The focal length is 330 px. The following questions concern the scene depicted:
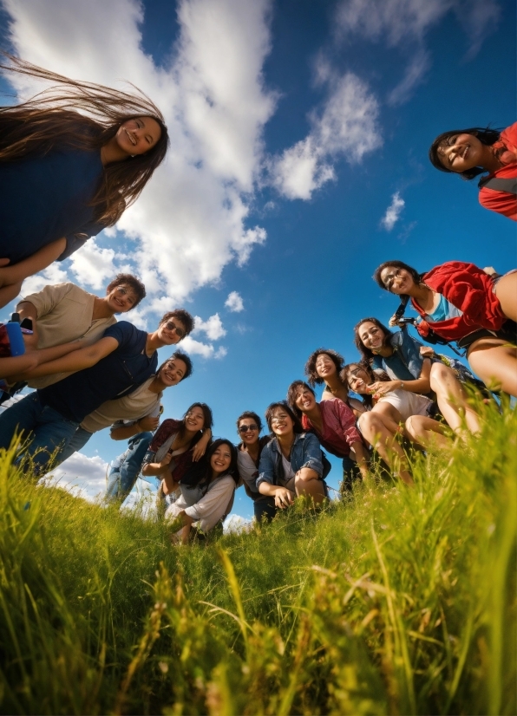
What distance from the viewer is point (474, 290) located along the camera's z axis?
2051mm

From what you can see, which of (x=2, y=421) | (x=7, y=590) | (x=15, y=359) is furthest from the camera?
(x=2, y=421)

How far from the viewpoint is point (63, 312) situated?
3.44 m

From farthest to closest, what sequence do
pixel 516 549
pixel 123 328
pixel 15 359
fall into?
pixel 123 328 → pixel 15 359 → pixel 516 549

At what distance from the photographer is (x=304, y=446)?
16.5ft

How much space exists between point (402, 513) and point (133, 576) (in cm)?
159

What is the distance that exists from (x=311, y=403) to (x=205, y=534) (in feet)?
7.91

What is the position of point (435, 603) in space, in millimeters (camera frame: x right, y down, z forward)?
(400, 557, 755)

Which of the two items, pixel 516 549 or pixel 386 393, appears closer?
pixel 516 549

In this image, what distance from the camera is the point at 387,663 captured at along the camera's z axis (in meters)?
0.60

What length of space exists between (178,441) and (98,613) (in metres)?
4.57

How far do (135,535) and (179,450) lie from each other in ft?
9.70

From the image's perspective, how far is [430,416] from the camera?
164 inches

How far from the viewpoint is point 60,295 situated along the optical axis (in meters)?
3.44

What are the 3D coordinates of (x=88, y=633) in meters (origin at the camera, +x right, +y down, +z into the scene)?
(-0.48, 0.79, 0.95)

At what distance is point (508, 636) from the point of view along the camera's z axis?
0.54 metres

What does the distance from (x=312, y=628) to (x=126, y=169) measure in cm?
332

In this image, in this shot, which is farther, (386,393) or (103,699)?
(386,393)

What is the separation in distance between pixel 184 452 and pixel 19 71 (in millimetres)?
4918

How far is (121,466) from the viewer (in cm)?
518

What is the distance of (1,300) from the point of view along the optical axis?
2.31m

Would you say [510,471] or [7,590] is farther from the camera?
[7,590]

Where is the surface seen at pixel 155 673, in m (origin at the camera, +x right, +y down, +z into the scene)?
(-0.31, 0.95, 1.00)
